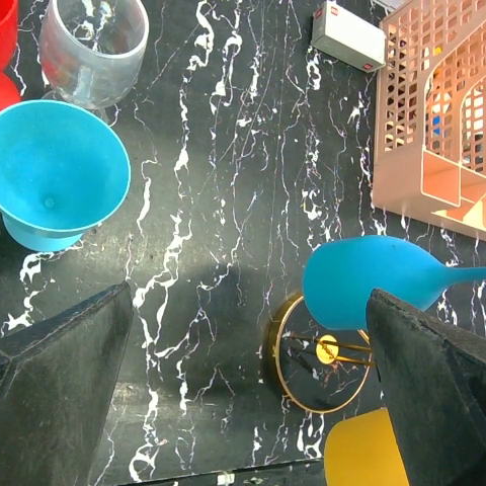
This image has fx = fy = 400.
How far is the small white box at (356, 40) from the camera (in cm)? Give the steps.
Real size ≈ 11.8 cm
Edge pixels: (314, 19), (383, 54)
Size in pixels = sqrt((383 - 314)^2 + (54 - 19)^2) = 77 px
Distance = focal length * real size / size in pixels = 400 * 11.8 / 77 = 61.3 cm
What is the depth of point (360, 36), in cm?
57.3
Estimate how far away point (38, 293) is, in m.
0.37
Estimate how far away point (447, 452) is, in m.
0.09
